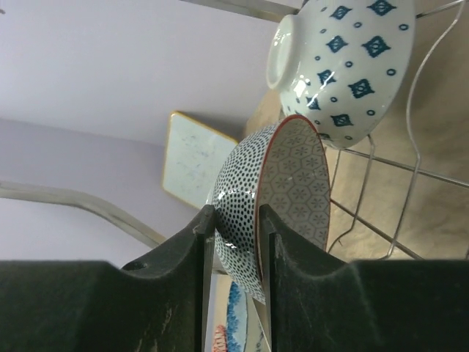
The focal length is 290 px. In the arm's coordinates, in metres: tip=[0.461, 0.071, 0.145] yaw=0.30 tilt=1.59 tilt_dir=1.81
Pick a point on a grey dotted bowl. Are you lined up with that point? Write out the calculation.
Grey dotted bowl: pixel (275, 169)
Spot straight below the gripper: (448, 241)
Error right in the picture ≈ -0.013 m
Error up in the picture ≈ 0.051 m
Picture right, in the arm's axes = (cos(yaw), sin(yaw)) = (cos(0.30), sin(0.30)) = (0.955, 0.296)
Picture up, in the arm's axes = (-sin(yaw), cos(yaw)) = (-0.296, 0.955)
Move = error right × picture right + error up × picture up = -0.013 × (0.955, 0.296) + 0.051 × (-0.296, 0.955) = (-0.028, 0.045) m
Target = tip + move = (0.461, 0.071) + (-0.028, 0.045) = (0.433, 0.116) m
Distance to move = √((-0.028)² + 0.045²) = 0.053 m
Lined up (within 0.02 m)? 0.053 ≥ 0.02, so no
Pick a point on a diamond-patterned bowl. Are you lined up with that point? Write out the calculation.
Diamond-patterned bowl: pixel (339, 55)
Spot straight below the gripper: (448, 241)
Error right in the picture ≈ 0.062 m (measured parallel to the ground, though from here the point appears left of the landing spot)
Error up in the picture ≈ 0.074 m
Picture right, in the arm's axes = (cos(yaw), sin(yaw)) = (cos(0.30), sin(0.30)) = (0.955, 0.296)
Picture up, in the arm's axes = (-sin(yaw), cos(yaw)) = (-0.296, 0.955)
Move = error right × picture right + error up × picture up = 0.062 × (0.955, 0.296) + 0.074 × (-0.296, 0.955) = (0.037, 0.089) m
Target = tip + move = (0.461, 0.071) + (0.037, 0.089) = (0.498, 0.160) m
Distance to move = √(0.037² + 0.089²) = 0.096 m
Lined up (within 0.02 m)? 0.096 ≥ 0.02, so no
